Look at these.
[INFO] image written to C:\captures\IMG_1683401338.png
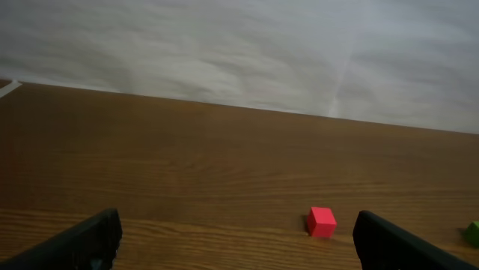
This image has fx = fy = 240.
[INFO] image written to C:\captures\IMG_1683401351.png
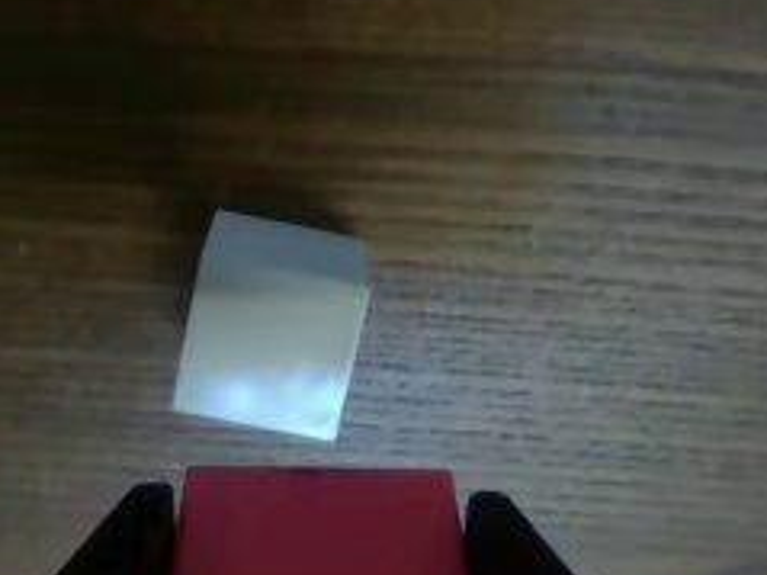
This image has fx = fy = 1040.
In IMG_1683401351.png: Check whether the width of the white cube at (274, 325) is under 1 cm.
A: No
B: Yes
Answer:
A
